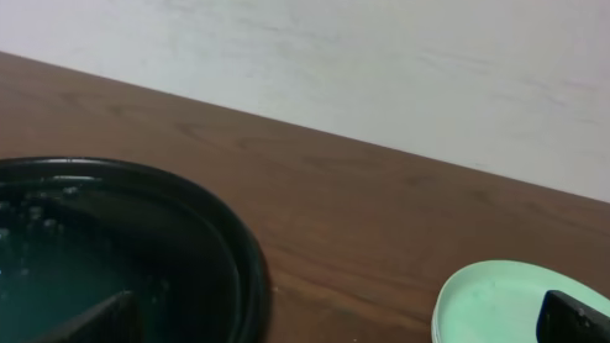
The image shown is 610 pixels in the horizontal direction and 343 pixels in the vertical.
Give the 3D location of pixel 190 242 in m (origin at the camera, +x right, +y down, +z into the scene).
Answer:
(-0.101, 0.064, 0.365)

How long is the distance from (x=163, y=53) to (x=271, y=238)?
1.379 ft

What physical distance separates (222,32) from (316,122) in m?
0.195

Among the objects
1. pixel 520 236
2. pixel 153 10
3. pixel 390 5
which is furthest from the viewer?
pixel 153 10

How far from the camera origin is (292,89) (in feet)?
2.029

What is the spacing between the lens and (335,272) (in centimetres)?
35.7

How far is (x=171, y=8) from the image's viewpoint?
2.052ft

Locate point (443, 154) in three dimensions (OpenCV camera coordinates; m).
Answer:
(0.208, -0.025, 0.585)

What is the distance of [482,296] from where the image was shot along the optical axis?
31.7 cm

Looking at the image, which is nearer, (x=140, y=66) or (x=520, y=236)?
(x=520, y=236)

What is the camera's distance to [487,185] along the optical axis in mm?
536

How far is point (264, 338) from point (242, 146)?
0.312 metres

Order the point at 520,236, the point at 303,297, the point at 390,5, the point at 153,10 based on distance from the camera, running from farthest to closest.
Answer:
1. the point at 153,10
2. the point at 390,5
3. the point at 520,236
4. the point at 303,297

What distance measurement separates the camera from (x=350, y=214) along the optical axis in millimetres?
441

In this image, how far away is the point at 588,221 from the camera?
48.3 cm

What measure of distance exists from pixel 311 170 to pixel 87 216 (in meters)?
0.253

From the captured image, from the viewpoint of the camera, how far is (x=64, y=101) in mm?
607

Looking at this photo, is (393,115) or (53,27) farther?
(53,27)

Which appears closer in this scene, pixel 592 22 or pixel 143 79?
pixel 592 22

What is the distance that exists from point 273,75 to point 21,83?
39.3 centimetres

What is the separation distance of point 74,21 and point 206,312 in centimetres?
60.8

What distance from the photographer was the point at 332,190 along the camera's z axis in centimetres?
48.0

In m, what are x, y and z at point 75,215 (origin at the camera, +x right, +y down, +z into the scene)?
(-0.208, 0.040, 0.378)
